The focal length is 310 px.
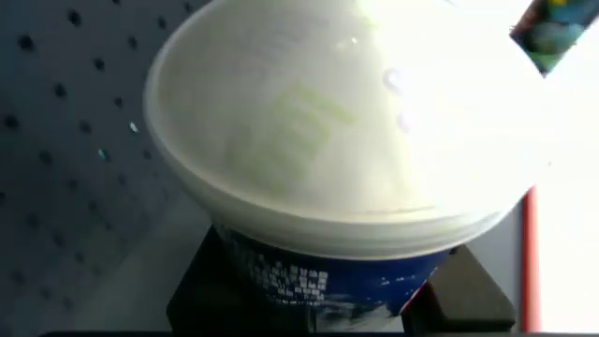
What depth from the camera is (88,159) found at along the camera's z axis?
178mm

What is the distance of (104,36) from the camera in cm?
16.1

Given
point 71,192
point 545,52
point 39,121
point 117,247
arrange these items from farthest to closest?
1. point 545,52
2. point 117,247
3. point 71,192
4. point 39,121

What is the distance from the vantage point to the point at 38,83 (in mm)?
140

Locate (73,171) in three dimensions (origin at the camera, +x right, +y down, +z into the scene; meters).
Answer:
(-0.129, -0.002, 0.172)

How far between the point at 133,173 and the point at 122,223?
0.037 metres

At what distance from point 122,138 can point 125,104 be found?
0.072 feet

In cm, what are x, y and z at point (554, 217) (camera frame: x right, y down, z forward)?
(22.6, 3.7, 27.1)

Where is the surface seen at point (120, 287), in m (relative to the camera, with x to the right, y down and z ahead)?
(-0.129, 0.080, 0.217)

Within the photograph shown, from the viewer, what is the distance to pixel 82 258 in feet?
0.647

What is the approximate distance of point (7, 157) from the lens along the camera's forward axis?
140 mm

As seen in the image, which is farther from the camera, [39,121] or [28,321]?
[28,321]

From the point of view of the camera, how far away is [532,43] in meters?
0.307

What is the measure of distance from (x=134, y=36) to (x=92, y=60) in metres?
0.031

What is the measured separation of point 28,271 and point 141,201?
7.6cm

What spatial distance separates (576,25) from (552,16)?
0.021m

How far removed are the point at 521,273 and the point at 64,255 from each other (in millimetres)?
319

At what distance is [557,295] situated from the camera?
23.2 centimetres

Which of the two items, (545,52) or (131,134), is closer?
(131,134)

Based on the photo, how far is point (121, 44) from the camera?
0.172 m

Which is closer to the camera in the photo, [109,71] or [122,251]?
[109,71]

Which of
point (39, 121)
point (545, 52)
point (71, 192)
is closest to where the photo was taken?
point (39, 121)

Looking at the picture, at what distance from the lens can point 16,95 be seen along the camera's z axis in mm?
134
